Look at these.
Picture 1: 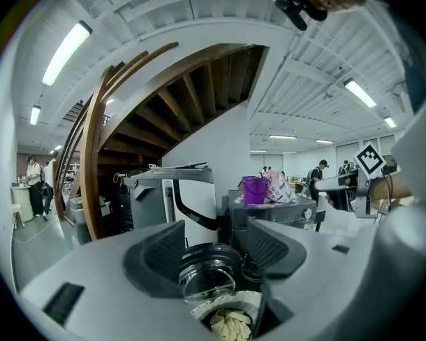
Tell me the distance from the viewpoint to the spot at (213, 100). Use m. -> 1.4 m.
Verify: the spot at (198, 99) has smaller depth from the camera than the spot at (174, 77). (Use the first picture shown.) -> No.
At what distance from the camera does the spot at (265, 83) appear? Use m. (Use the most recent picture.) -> 1.2 m.
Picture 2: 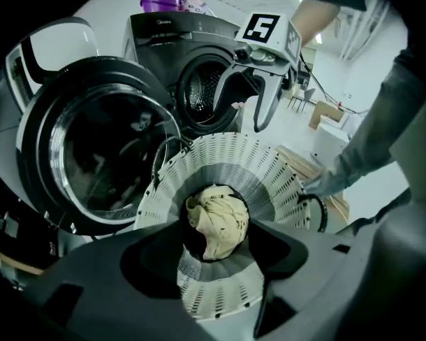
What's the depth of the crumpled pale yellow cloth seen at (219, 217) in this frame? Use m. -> 0.4 m.
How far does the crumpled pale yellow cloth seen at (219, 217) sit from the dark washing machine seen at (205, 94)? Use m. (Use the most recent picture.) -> 0.9 m.
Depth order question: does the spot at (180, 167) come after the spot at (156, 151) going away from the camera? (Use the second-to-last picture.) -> No.
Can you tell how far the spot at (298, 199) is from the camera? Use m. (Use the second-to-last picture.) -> 0.6 m.
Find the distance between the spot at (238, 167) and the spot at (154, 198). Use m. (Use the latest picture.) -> 0.3 m.
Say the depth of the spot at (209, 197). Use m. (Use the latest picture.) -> 0.4 m.
